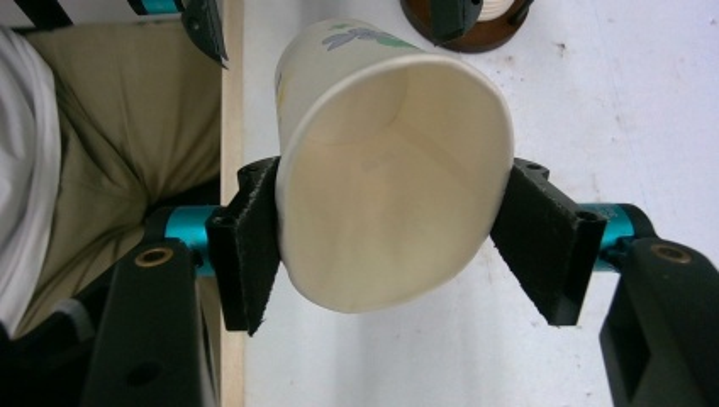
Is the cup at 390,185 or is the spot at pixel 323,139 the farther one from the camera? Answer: The spot at pixel 323,139.
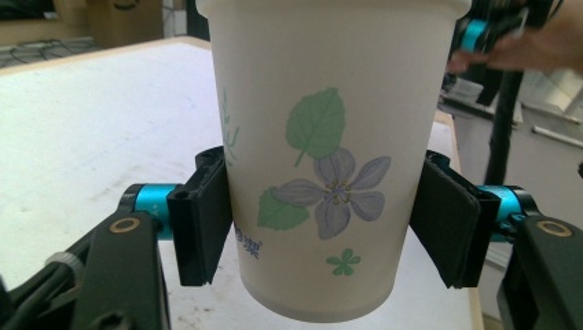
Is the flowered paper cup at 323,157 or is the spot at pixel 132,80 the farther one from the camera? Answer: The spot at pixel 132,80.
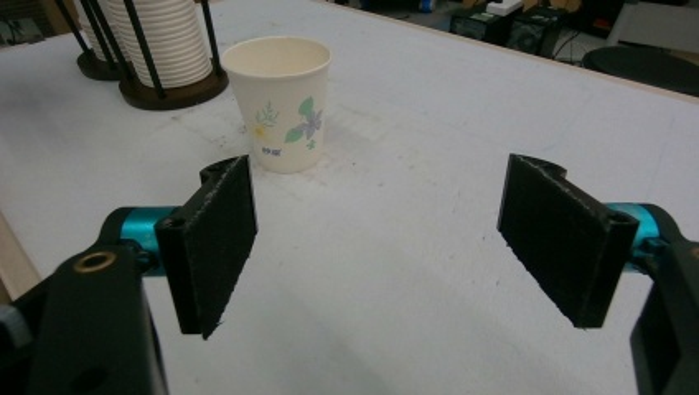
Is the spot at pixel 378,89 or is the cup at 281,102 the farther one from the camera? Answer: The spot at pixel 378,89.
